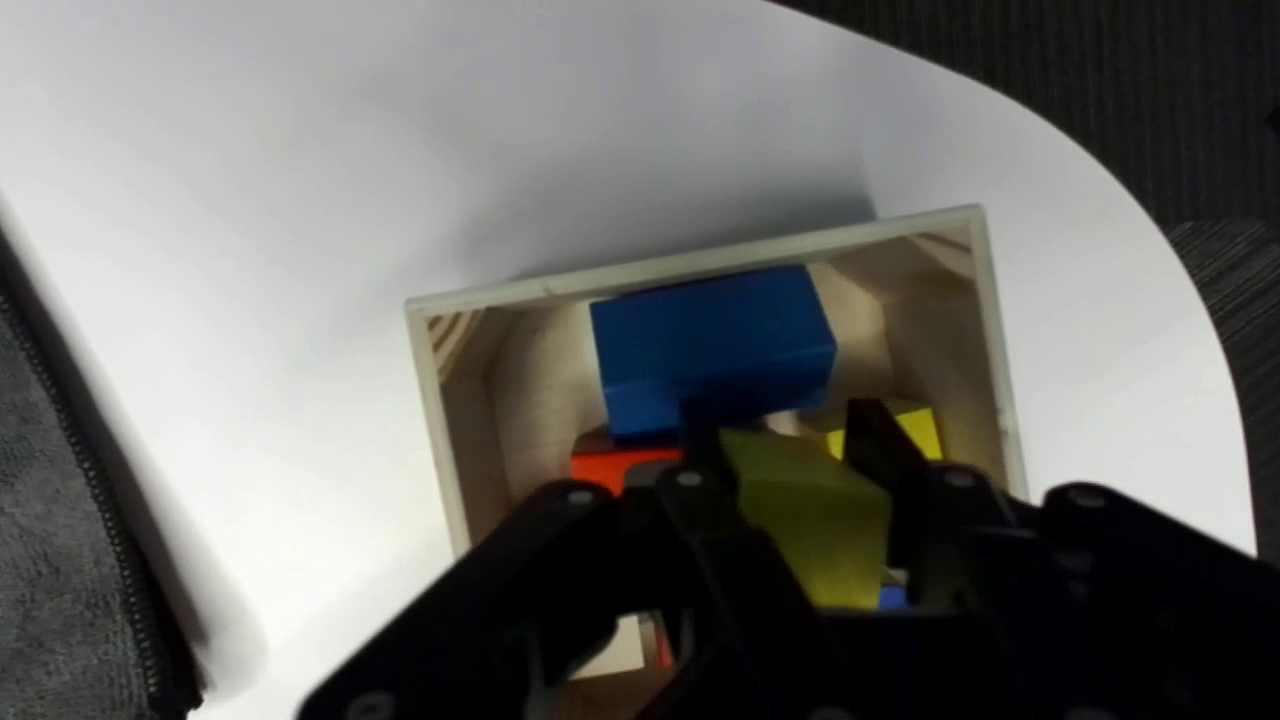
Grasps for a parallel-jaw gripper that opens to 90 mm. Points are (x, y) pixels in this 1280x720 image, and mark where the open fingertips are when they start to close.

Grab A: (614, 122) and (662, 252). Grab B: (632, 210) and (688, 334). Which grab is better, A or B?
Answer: B

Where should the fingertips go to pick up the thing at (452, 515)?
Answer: [[677, 218], [694, 320]]

